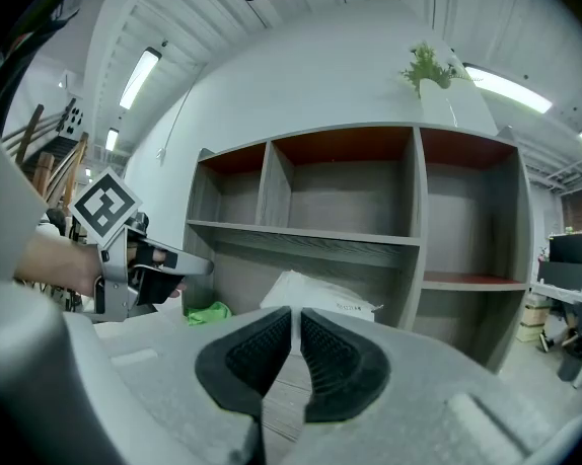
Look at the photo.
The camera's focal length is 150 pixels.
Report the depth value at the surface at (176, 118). I'd estimate 1.037 metres.
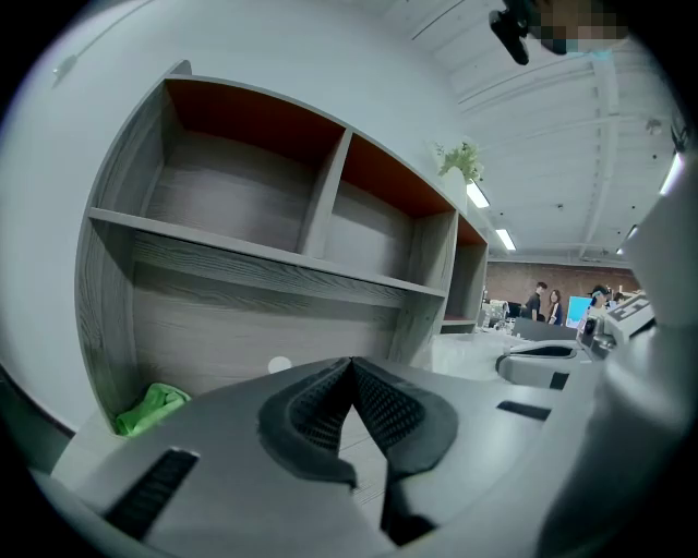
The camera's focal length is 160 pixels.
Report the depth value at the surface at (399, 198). I'd estimate 0.364 metres.
